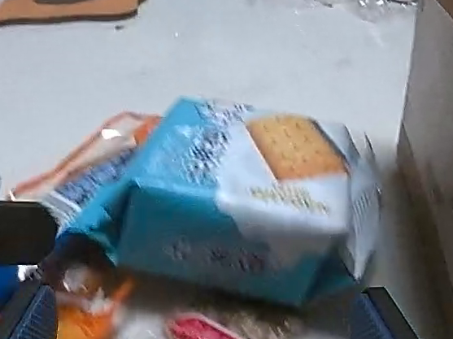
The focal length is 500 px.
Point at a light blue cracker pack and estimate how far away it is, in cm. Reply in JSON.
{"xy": [237, 197], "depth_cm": 15.0}
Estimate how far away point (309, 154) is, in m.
0.173
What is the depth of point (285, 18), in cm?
49.9
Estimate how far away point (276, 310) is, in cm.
16.9
